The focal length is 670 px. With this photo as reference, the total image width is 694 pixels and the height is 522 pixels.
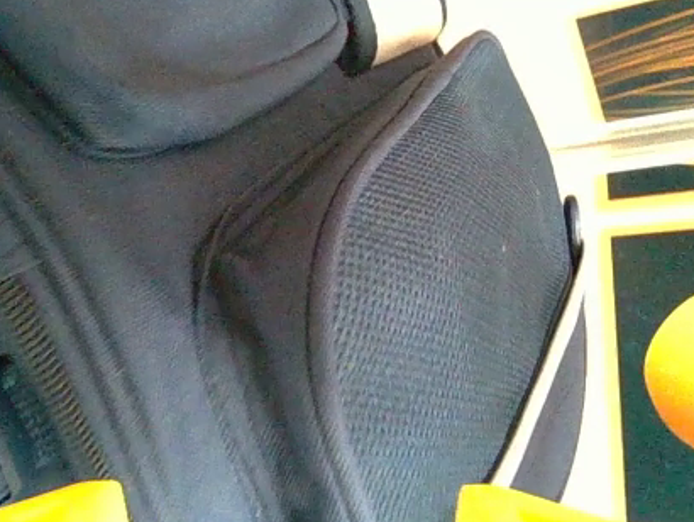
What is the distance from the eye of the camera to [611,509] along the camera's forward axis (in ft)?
2.327

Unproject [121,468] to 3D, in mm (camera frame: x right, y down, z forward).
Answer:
(-40, 37, 116)

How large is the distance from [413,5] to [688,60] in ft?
1.572

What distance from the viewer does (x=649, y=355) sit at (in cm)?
73.9

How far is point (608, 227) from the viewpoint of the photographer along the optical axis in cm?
79.2

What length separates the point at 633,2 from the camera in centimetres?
57.8

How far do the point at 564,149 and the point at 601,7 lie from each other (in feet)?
0.809

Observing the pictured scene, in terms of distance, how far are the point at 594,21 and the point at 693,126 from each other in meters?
0.234

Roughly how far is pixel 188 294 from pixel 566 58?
0.604 m

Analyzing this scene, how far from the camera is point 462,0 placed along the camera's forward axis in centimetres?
56.3

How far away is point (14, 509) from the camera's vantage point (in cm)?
7.7

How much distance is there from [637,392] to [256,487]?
684 mm

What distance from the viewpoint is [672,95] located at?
72.1 cm

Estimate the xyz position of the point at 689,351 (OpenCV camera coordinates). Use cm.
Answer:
(35.4, 9.4, 72.5)

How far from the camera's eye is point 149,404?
0.394ft

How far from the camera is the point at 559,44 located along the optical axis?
0.633 m

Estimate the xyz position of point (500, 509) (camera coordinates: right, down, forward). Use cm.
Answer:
(1.8, 3.0, 8.2)

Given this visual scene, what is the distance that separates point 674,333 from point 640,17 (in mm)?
328
